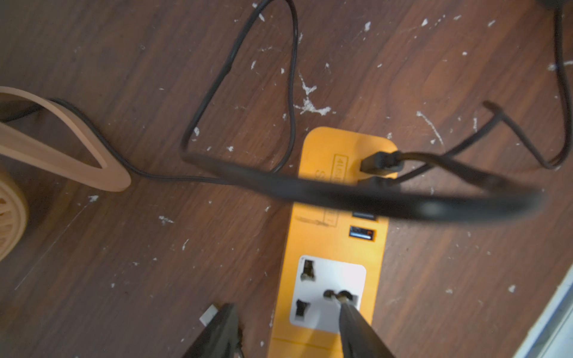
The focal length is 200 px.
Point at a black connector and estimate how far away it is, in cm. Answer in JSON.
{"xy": [383, 163], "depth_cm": 9.1}
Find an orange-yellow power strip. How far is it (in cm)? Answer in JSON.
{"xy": [335, 241], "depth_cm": 10.6}
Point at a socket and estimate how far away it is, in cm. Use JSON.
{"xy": [315, 307], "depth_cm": 10.1}
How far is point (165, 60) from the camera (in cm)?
15.1
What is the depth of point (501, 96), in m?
0.15
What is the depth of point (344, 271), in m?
0.10
